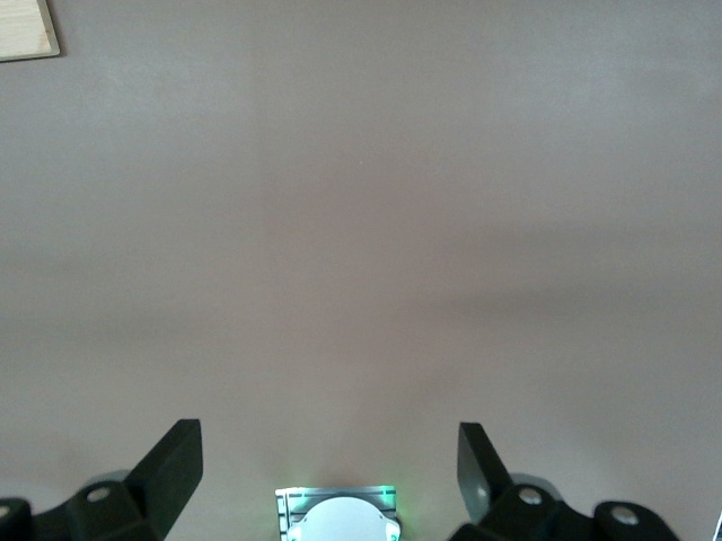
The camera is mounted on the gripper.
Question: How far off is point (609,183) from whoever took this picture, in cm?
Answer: 58.2

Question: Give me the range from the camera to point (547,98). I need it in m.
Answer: 0.546

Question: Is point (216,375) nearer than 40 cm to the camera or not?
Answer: No.

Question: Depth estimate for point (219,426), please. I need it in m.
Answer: 0.679

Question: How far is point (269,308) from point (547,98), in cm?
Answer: 46.1

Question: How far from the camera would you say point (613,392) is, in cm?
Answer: 68.4

